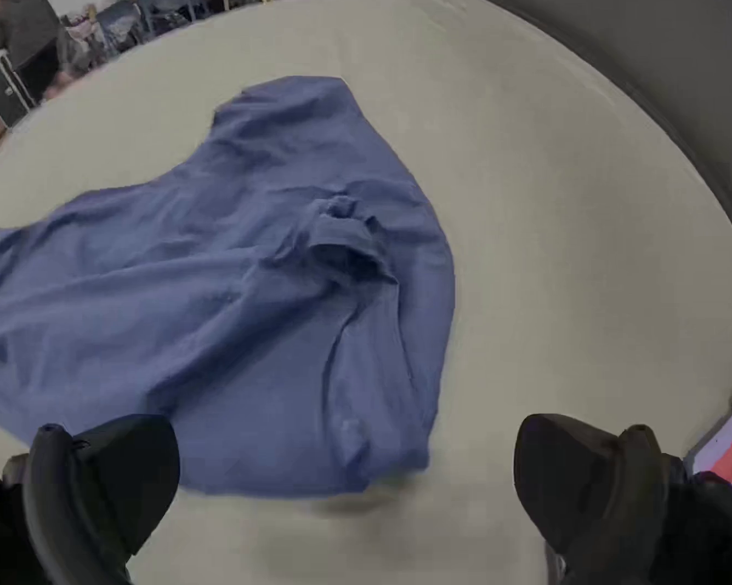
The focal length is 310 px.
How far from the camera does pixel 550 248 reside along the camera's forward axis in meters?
0.203

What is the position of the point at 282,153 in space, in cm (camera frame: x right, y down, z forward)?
(-8.5, -14.2, 29.1)

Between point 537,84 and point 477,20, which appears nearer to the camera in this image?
point 537,84

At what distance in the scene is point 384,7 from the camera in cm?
43.7

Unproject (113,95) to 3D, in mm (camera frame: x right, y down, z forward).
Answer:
(-510, -397, 406)

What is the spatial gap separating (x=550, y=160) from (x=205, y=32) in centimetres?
80.9

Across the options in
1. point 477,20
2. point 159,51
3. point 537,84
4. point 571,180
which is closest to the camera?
point 571,180

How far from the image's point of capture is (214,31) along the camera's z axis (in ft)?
1.631

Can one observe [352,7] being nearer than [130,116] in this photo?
No

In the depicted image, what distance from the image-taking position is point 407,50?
32.7 centimetres

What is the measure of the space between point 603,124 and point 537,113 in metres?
0.089

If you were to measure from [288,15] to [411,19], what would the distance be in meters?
0.285

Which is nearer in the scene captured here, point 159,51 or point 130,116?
point 130,116

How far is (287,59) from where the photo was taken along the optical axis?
340 millimetres

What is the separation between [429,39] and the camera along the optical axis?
344 mm

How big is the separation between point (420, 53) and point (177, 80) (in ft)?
1.261

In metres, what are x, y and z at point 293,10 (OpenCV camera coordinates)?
(-0.151, -0.630, 0.492)

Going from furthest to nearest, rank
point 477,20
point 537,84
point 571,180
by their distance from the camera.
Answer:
1. point 477,20
2. point 537,84
3. point 571,180

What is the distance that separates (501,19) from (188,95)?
56.5cm

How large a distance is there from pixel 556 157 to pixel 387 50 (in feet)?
0.860

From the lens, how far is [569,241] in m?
0.203

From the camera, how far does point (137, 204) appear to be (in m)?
0.265

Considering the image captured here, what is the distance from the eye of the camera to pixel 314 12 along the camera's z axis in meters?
0.459
